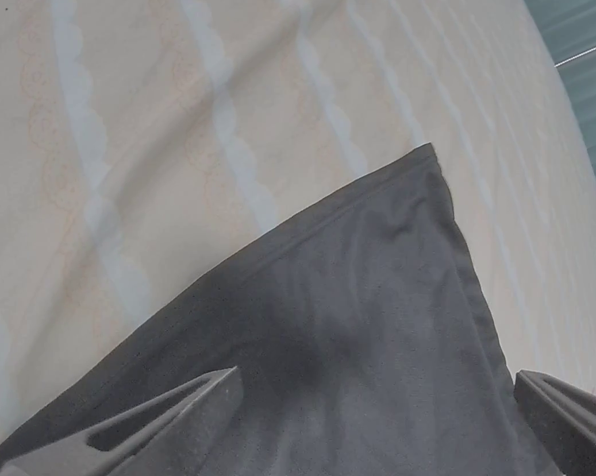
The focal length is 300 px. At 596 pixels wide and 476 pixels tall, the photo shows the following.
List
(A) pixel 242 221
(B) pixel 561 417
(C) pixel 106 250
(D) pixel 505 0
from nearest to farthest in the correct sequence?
(B) pixel 561 417 → (C) pixel 106 250 → (A) pixel 242 221 → (D) pixel 505 0

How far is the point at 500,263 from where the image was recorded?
26.8 centimetres

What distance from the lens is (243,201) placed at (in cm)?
16.1

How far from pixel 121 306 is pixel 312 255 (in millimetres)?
98

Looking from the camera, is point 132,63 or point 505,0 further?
point 505,0

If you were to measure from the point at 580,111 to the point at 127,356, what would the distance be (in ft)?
5.211

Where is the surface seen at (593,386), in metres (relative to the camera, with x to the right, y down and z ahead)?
(0.663, 0.366, 0.429)

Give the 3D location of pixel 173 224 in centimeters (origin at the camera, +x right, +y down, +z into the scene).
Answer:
(-6.0, -0.6, 14.4)

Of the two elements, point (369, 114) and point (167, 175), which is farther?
point (369, 114)

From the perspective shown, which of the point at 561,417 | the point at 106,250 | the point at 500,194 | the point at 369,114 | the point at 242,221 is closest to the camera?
the point at 561,417

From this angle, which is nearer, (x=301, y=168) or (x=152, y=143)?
(x=152, y=143)

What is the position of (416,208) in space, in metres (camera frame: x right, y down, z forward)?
(0.083, -0.021, 0.199)

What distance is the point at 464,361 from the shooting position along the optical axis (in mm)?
208

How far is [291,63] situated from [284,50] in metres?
0.010

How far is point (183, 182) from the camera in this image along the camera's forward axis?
148mm

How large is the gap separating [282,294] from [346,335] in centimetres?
4.6

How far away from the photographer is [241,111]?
0.542 ft

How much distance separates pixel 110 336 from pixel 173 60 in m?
0.141

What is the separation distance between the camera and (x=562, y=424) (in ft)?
0.156

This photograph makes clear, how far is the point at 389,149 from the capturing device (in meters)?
0.215

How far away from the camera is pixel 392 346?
0.182 m

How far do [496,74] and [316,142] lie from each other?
384 millimetres

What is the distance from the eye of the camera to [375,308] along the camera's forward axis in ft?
0.588
